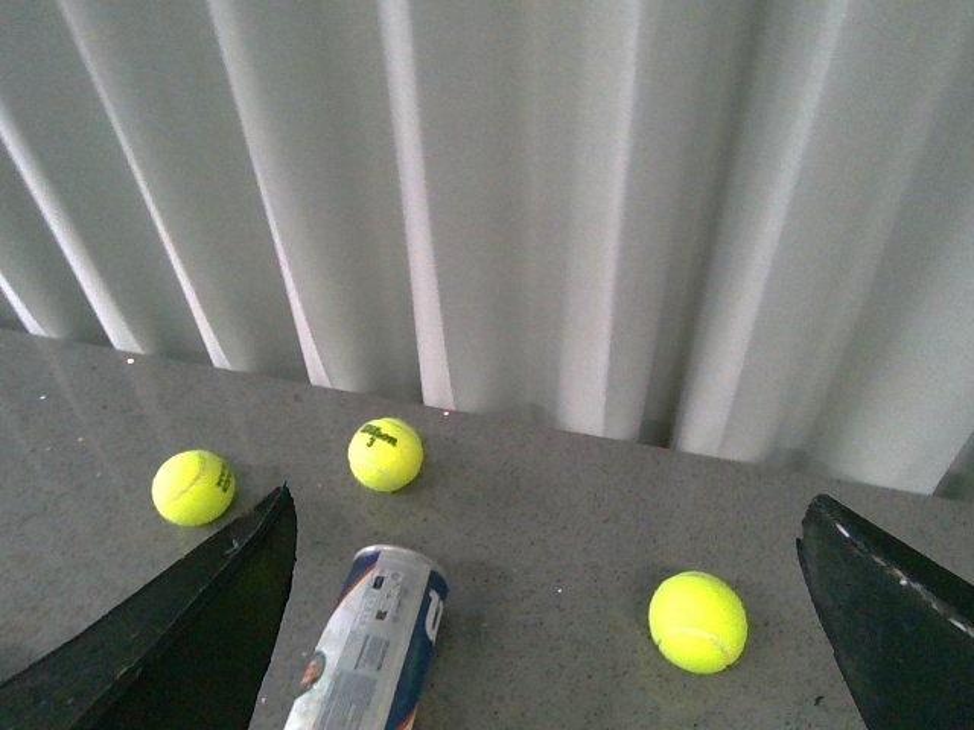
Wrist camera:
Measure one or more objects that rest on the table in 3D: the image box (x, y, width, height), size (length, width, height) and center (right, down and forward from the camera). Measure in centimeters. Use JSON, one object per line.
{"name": "yellow tennis ball", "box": [648, 572, 99, 102], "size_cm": [6.0, 5.1, 6.3], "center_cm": [14.5, 18.9, 42.4]}
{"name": "yellow tennis ball", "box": [347, 417, 76, 76], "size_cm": [6.4, 4.1, 6.6], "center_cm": [-9.2, 9.3, 56.0]}

